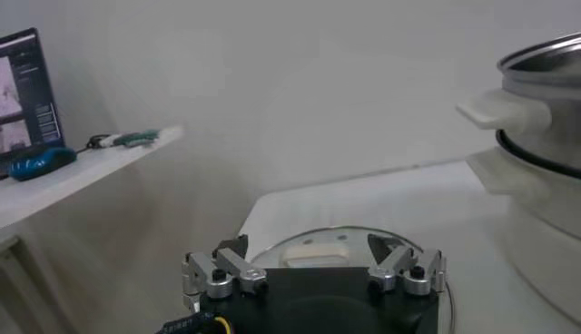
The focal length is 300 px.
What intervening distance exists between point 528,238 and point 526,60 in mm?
195

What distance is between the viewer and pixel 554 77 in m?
0.207

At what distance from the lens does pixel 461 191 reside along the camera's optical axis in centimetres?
50.0

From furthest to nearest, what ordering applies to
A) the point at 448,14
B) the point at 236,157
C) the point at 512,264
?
1. the point at 236,157
2. the point at 448,14
3. the point at 512,264

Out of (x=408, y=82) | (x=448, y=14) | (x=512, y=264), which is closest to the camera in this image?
(x=512, y=264)

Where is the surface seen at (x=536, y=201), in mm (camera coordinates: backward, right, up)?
(-247, 205, -24)

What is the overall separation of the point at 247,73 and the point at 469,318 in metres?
0.562

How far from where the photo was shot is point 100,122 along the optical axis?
29.20 inches

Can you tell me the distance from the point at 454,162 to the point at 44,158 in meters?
0.706

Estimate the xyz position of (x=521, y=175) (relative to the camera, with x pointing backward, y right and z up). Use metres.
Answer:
(-0.247, 0.192, -0.003)

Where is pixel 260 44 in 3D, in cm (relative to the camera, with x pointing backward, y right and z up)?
(-61.0, -6.2, 26.1)

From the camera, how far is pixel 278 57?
61.3cm

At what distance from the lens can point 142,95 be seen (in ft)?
2.291

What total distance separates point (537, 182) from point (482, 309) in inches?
5.38

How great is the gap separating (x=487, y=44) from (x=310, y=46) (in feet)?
1.052

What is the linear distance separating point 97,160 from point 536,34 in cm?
73.4

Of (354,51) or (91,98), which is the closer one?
(354,51)

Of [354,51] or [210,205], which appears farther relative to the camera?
[210,205]

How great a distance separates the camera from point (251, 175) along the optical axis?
72.3 cm

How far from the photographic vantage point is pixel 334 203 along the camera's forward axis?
584 millimetres

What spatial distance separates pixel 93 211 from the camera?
853 millimetres

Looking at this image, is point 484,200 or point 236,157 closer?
point 484,200

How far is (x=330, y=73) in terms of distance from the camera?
60.6cm
